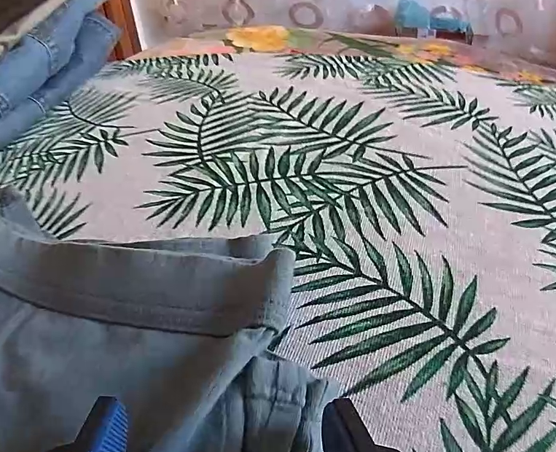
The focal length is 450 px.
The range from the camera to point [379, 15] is 1867 millimeters.
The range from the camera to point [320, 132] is 284 millimeters.
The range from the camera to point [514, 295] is 170 millimeters.
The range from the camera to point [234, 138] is 286 millimeters.
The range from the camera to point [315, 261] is 194 millimeters.
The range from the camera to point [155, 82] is 396 millimeters.
